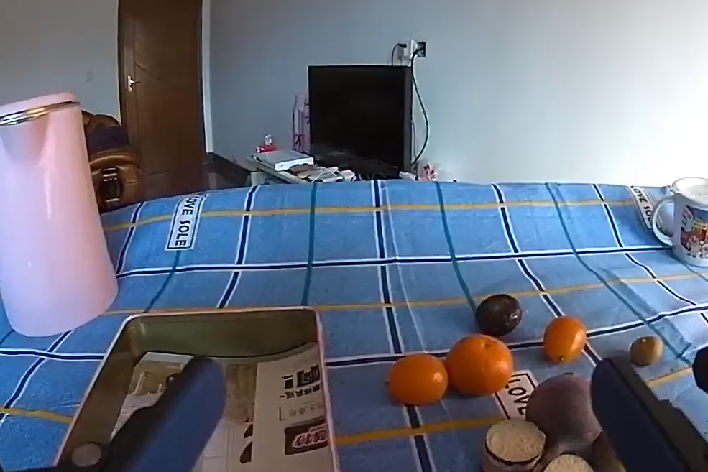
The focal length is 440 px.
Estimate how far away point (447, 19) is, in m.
1.635
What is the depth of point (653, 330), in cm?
34.9
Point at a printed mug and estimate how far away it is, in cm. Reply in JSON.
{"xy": [704, 205], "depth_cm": 44.8}
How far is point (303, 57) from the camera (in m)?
2.500
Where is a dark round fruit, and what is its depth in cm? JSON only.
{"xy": [500, 312], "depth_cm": 35.7}
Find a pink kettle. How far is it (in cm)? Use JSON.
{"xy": [37, 198], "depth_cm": 27.9}
